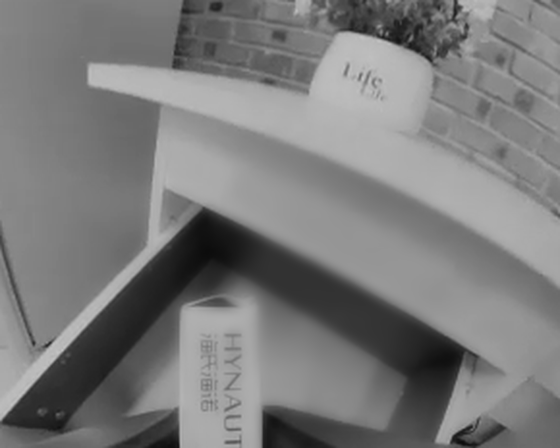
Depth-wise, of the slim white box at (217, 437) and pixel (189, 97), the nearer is the slim white box at (217, 437).
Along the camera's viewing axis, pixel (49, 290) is 54.4cm out.
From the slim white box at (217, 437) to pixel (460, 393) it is 23.0cm.
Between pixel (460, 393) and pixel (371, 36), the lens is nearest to pixel (460, 393).
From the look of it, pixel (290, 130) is 12.4cm from the camera.
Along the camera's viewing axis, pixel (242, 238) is 30.9cm out.
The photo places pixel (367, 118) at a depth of 28.7cm.
